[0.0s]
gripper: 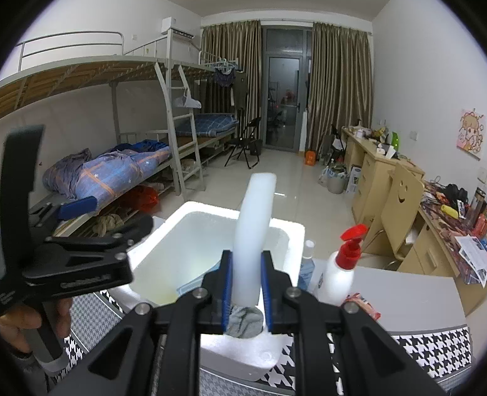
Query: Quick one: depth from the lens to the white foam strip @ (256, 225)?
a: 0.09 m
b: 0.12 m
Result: b
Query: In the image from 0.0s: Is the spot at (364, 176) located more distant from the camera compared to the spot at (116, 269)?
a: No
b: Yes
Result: b
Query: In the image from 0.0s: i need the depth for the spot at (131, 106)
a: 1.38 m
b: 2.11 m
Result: b
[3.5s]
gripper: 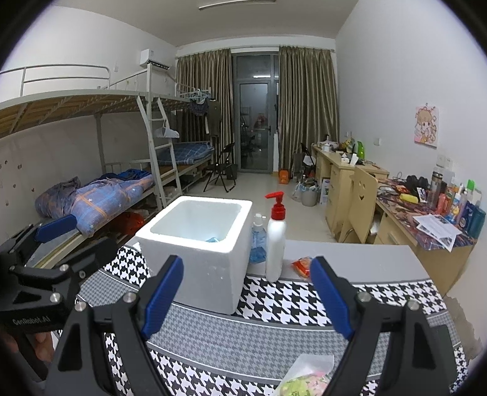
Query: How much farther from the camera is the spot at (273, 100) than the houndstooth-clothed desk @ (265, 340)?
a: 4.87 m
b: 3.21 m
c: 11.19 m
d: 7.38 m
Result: b
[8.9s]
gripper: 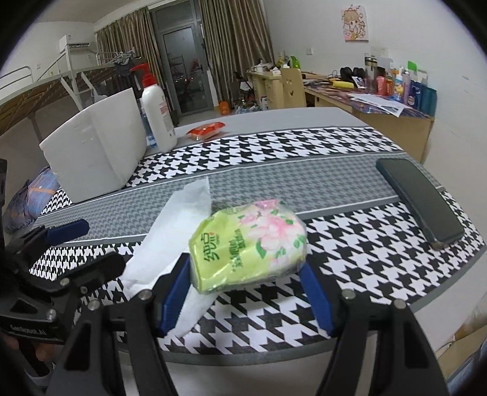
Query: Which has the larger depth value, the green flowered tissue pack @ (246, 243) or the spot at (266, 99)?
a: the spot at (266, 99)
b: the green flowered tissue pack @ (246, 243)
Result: a
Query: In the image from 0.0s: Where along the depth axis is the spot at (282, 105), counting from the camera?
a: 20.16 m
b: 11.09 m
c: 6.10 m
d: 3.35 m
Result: d
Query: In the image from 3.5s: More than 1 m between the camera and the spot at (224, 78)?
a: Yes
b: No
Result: a
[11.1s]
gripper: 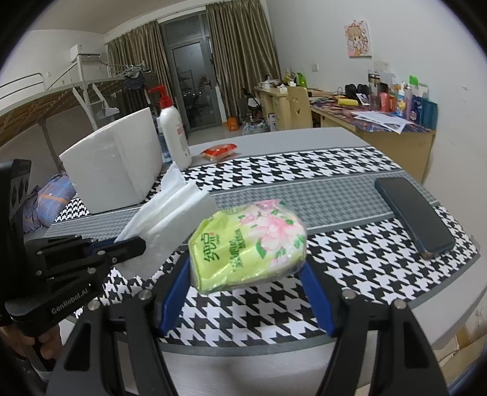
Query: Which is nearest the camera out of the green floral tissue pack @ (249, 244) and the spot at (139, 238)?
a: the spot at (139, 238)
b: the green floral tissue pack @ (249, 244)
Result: b
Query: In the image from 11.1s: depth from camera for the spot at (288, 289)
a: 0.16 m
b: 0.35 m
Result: a
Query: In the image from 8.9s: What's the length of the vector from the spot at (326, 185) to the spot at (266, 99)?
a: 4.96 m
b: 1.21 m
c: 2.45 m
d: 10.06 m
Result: c
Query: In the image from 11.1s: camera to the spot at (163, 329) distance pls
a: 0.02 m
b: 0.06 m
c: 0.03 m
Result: b
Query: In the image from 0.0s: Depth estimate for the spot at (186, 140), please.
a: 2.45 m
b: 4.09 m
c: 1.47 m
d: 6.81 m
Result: a
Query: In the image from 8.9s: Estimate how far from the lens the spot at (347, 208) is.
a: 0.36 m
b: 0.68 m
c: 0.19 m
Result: c
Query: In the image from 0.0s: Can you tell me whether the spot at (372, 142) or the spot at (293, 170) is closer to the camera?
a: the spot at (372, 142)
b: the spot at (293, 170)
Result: a
